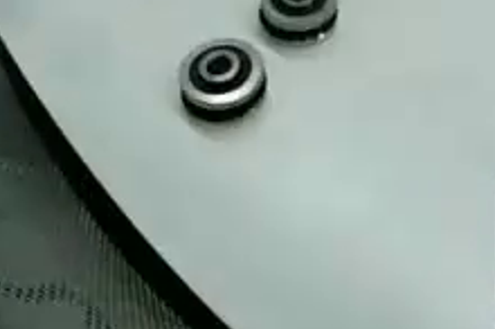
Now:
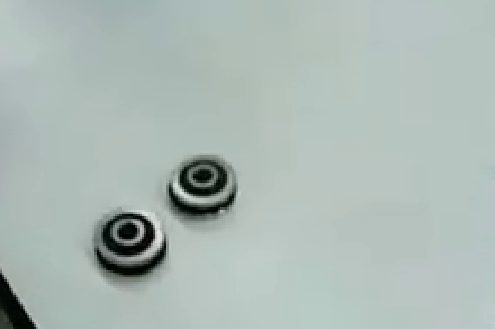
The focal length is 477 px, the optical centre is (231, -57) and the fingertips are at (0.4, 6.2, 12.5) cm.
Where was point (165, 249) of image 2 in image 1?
[264, 83]
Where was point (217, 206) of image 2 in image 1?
[316, 28]
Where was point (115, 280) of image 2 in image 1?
[207, 128]
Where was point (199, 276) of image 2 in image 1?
[298, 115]
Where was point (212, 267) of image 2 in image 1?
[312, 104]
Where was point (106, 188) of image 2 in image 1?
[186, 28]
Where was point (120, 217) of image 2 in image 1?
[208, 51]
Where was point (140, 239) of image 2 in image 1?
[234, 74]
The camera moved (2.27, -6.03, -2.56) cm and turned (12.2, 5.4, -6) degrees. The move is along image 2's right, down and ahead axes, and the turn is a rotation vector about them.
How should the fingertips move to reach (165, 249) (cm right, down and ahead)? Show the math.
Match in image 1: (264, 83)
Lens distortion: too large to triangulate
Estimated depth: about 23.4 cm
Right of the camera: about -3.8 cm
Down from the camera: about 17.8 cm
From the fingertips = (right, down, depth) - fingertips = (-3.8, 17.8, 23.4) - (0.4, 6.2, 12.5) = (-4.2, 11.6, 10.9) cm
Between the fingers? no
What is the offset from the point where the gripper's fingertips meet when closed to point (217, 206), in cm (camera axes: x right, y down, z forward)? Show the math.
Match in image 1: (316, 28)
Lens distortion: too large to triangulate
Estimated depth: about 25.8 cm
Right of the camera: about -0.8 cm
Down from the camera: about 15.9 cm
From the fingertips = (right, down, depth) - fingertips = (-0.8, 15.9, 25.8) - (0.4, 6.2, 12.5) = (-1.2, 9.7, 13.3) cm
Between the fingers? no
